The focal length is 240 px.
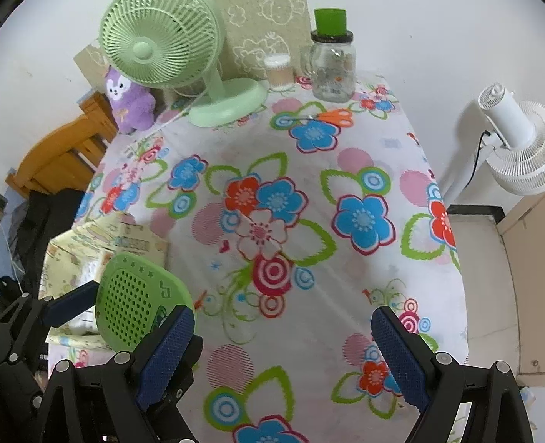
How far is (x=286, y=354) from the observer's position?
219 millimetres

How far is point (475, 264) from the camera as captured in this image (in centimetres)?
83.7

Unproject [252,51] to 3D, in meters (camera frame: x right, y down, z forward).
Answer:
(-0.050, -0.390, 0.438)

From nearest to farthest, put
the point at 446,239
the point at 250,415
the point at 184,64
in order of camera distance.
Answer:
the point at 250,415, the point at 446,239, the point at 184,64

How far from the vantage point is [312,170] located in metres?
0.329

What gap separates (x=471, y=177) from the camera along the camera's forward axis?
49.2 cm

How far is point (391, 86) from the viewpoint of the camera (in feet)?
1.569

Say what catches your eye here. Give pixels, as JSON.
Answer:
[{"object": "white floor fan", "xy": [522, 146]}]

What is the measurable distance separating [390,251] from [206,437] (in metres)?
0.314

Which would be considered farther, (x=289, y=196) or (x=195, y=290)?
(x=289, y=196)

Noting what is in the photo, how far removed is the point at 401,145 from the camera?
12.91 inches

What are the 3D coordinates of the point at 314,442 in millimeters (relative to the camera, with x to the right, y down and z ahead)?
(42, 228, 163)

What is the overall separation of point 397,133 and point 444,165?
0.537m

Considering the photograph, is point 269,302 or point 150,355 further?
point 269,302

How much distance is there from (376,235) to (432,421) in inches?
9.78

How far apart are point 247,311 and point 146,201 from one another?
0.862ft

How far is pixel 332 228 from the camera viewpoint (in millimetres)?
281

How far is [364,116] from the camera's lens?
374mm
